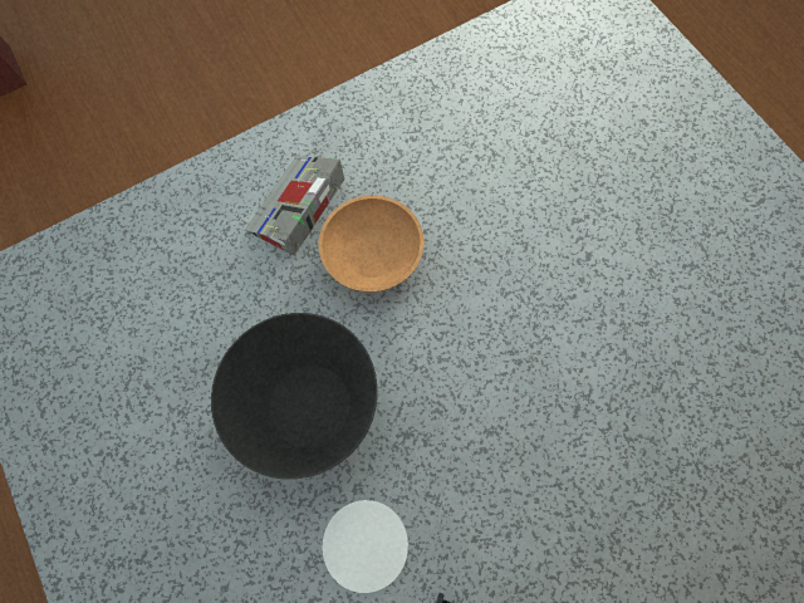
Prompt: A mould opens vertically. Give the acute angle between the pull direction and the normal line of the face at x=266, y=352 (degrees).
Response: 65°

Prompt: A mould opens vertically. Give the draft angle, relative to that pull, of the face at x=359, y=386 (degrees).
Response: 31°

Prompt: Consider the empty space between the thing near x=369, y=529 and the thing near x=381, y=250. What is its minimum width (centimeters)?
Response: 22.9 centimetres

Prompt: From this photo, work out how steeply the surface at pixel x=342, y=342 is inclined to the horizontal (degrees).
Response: 71°

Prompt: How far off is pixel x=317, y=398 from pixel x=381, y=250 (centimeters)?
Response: 19.6 centimetres

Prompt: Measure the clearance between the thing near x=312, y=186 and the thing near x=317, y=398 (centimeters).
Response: 10.9 centimetres

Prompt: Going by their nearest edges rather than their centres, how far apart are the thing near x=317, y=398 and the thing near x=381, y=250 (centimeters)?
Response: 6.1 centimetres

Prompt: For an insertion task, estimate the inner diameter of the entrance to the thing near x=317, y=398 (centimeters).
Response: 16.4 centimetres

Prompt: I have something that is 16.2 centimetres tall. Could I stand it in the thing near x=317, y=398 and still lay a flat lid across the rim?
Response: No

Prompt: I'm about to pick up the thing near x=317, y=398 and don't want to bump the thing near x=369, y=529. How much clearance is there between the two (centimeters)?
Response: 5.6 centimetres

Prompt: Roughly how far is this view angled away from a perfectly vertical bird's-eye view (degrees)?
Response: 19°

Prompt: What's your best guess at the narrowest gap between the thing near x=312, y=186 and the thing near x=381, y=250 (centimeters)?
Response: 2.4 centimetres

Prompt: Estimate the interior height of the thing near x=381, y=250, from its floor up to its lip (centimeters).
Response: 3.2 centimetres

